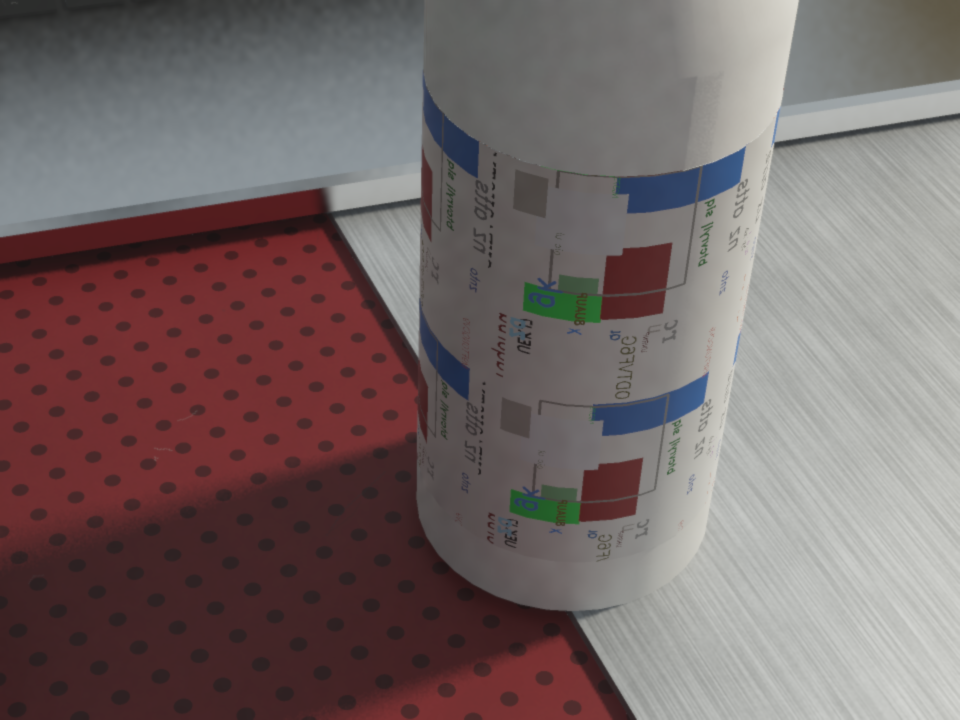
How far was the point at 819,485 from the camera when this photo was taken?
15.51 inches

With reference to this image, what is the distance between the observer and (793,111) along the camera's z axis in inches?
19.03

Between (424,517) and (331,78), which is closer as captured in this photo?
(424,517)

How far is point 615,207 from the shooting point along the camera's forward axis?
296 mm

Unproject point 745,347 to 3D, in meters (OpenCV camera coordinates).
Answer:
(0.063, -0.003, 0.427)

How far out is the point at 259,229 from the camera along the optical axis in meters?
0.46

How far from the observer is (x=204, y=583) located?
37.1cm

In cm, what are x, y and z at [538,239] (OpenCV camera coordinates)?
(1.0, -2.0, 30.3)

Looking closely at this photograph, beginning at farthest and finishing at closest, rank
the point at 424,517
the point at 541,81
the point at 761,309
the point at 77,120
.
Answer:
the point at 77,120, the point at 761,309, the point at 424,517, the point at 541,81

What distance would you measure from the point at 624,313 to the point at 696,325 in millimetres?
17

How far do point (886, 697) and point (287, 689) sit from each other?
11.8 cm

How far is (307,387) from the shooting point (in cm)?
41.6

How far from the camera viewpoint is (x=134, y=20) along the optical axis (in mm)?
504

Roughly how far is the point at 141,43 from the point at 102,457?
0.483ft

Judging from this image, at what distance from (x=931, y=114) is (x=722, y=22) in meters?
0.23

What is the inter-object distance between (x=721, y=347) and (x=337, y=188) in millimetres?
151

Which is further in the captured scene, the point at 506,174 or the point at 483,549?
the point at 483,549

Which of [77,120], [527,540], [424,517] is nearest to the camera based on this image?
[527,540]

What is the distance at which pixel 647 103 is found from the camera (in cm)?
28.2

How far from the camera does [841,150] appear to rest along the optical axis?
1.605ft

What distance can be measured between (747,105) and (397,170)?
0.18m

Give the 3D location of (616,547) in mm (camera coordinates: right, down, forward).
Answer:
(27, 37, 354)
